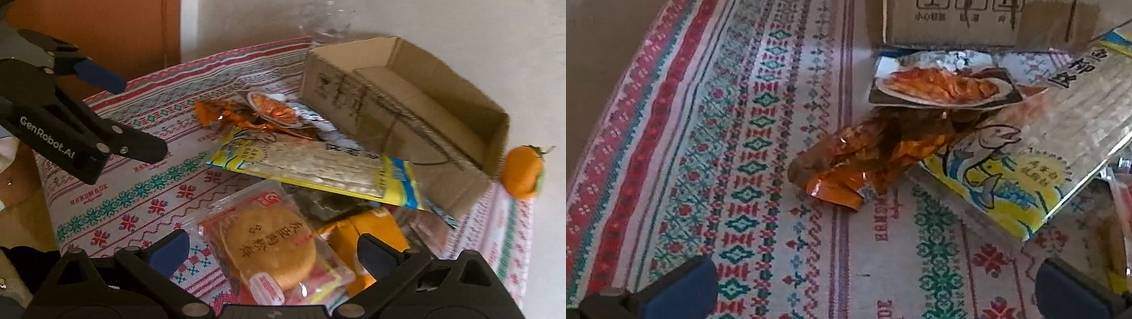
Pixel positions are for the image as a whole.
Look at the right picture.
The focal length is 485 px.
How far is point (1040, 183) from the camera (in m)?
0.203
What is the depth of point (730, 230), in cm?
22.3
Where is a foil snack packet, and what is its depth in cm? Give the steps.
Pixel: (863, 156)
Edge pixels: (867, 117), (904, 171)
Span in the image = sqrt((904 - 867)^2 + (171 - 117)^2) = 65 px
Actual span ≈ 3.3 cm
Distance = focal length * actual span / span in the image = 485 * 3.3 / 65 = 24.6 cm
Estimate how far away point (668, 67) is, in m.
0.313
